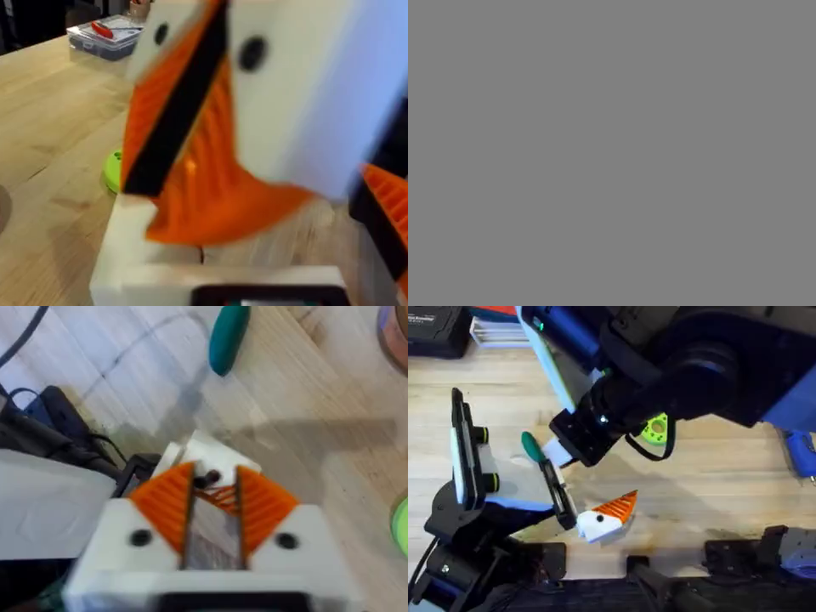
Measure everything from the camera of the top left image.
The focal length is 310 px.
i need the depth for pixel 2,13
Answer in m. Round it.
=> 2.36 meters.
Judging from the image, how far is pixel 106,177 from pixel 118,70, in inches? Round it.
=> 14 inches.
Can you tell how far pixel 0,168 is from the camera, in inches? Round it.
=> 15 inches.
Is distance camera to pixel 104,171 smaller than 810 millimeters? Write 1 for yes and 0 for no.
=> 1
